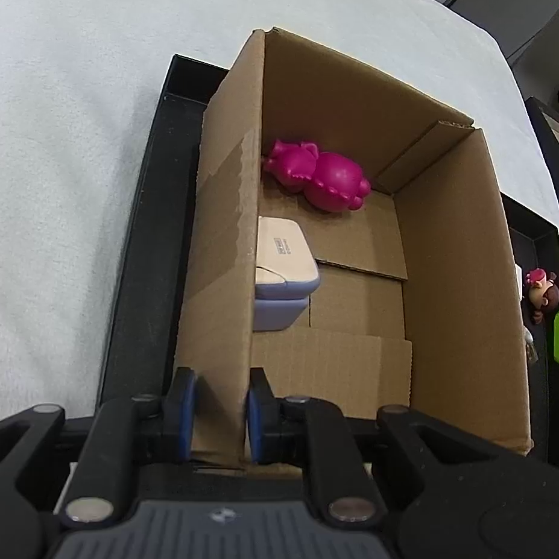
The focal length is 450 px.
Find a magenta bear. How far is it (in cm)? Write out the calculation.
Pixel: (333, 183)
Edges: (305, 197), (330, 152)
Apparent span = √((330 − 305)² + (197 − 152)²) = 51 px
Actual span ≈ 3.1 cm
Depth = focal length × actual span / apparent span = 450 × 3.1 / 51 = 27.4 cm
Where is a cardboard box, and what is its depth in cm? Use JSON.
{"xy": [413, 316], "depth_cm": 27.1}
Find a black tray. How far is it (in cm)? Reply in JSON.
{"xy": [138, 365], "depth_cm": 21.8}
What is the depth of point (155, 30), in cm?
31.1
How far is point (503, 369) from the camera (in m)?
0.191
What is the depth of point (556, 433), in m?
0.318
